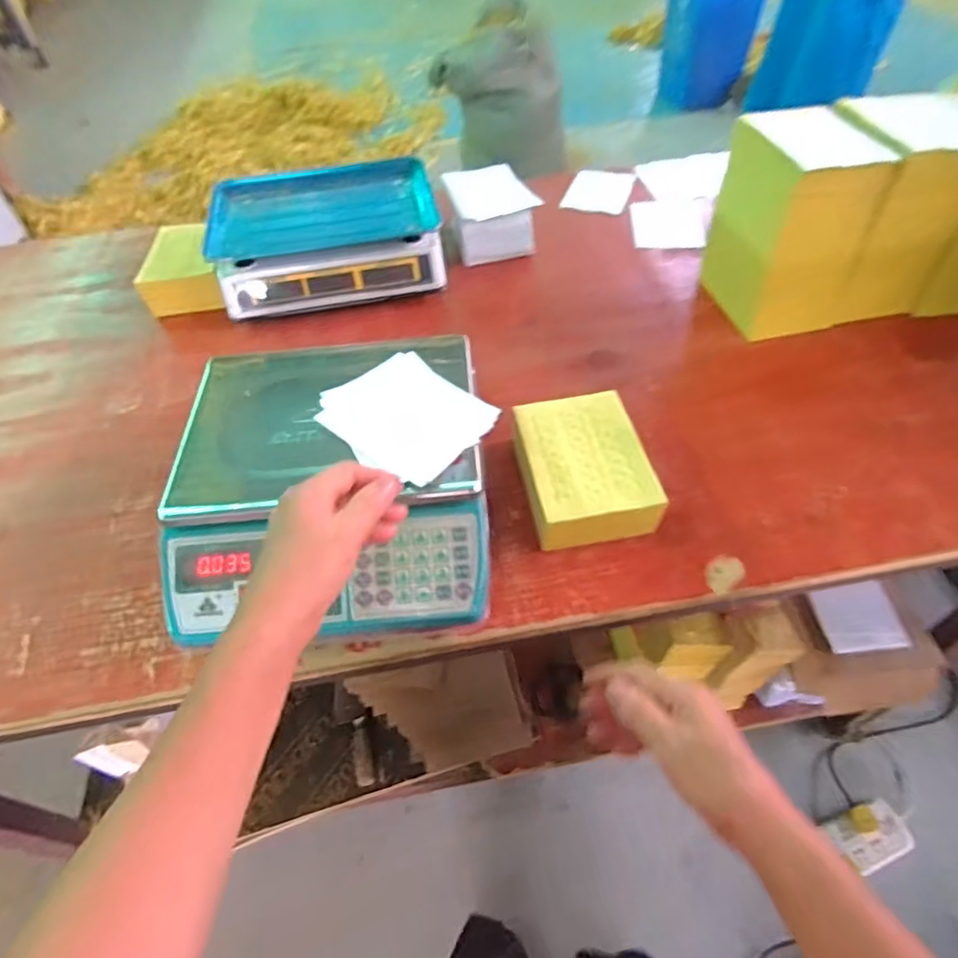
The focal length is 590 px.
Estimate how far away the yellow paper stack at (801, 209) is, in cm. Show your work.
Edge pixels: (832, 111), (740, 333)
Actual size ≈ 31.4 cm
Size in pixels = sqrt((832 - 740)^2 + (333 - 111)^2) = 240 px
Distance from the camera = focal length * actual size / size in pixels = 590 * 31.4 / 240 = 77.2 cm
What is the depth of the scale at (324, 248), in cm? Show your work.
Edge pixels: (201, 252), (441, 222)
Actual size ≈ 37.4 cm
Size in pixels = sqrt((441 - 201)^2 + (252 - 222)^2) = 242 px
Distance from the camera = focal length * actual size / size in pixels = 590 * 37.4 / 242 = 91.2 cm
